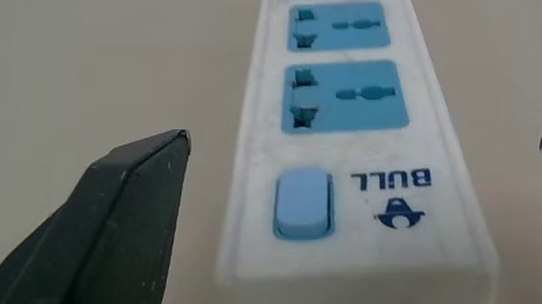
If a robot planned a grasp for the blue switch at column 303, row 203 assuming it was the size of the power strip at column 358, row 237, would it overestimate or underestimate the object's width? Format: JSON
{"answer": "overestimate"}

Would someone be mistaken to describe the blue switch at column 303, row 203 as bigger than the power strip at column 358, row 237? Format: JSON
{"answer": "yes"}

